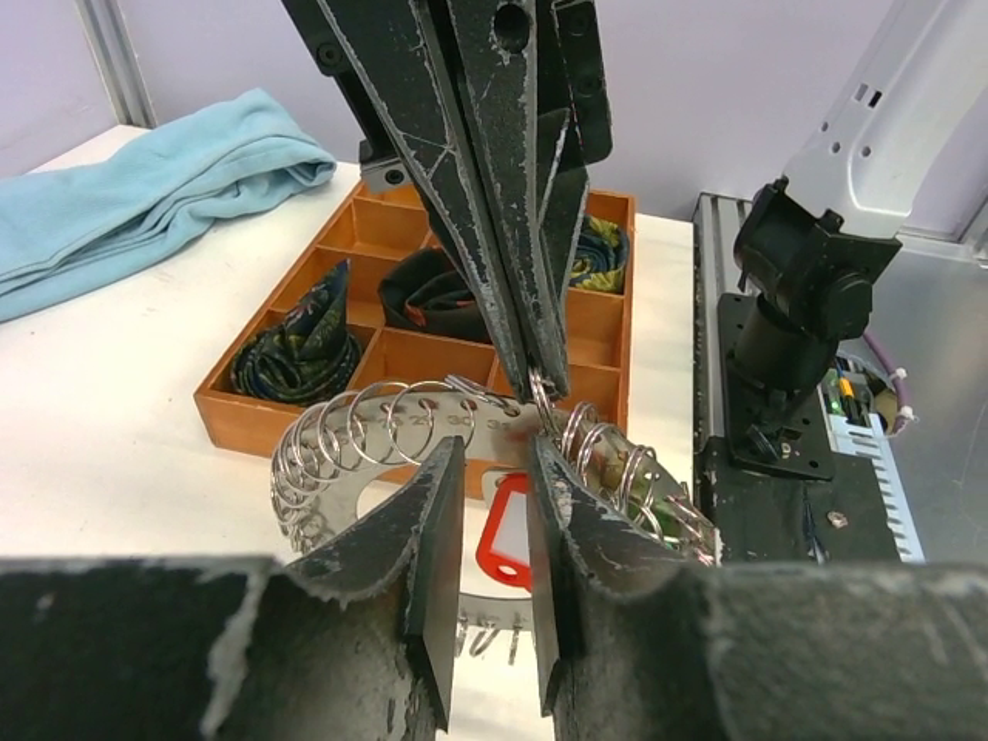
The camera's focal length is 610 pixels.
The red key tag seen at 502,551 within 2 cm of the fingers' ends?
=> no
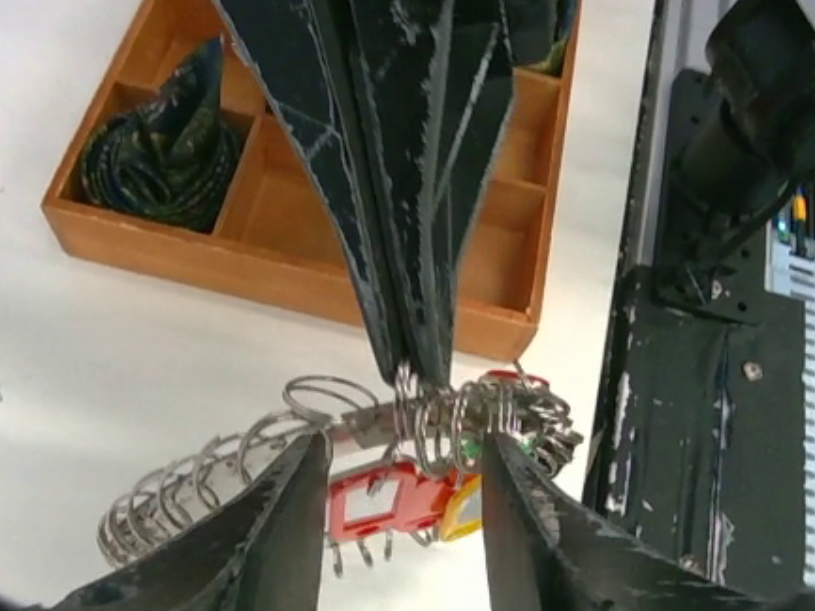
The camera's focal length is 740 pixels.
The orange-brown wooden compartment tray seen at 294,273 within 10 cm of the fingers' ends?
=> no
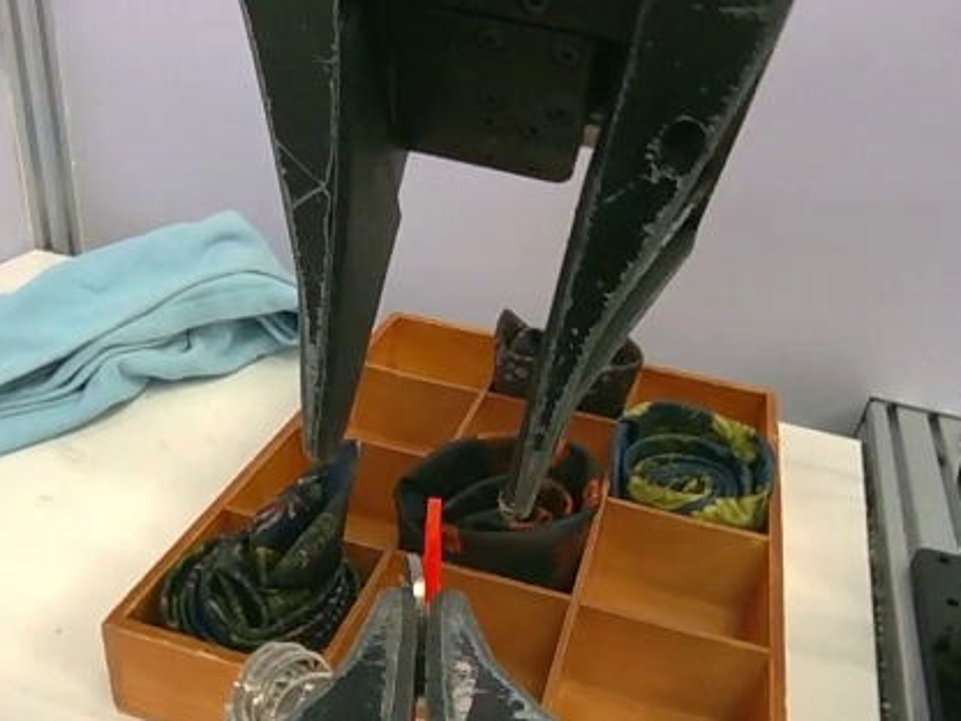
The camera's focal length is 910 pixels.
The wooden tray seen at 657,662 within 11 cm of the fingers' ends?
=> no
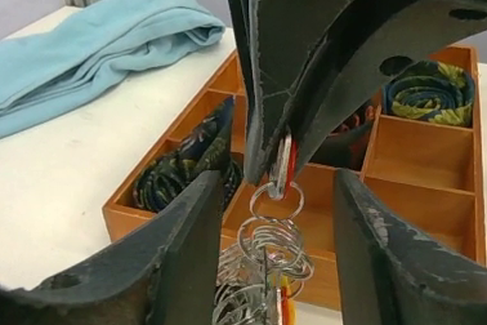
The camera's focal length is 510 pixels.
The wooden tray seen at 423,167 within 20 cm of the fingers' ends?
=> no
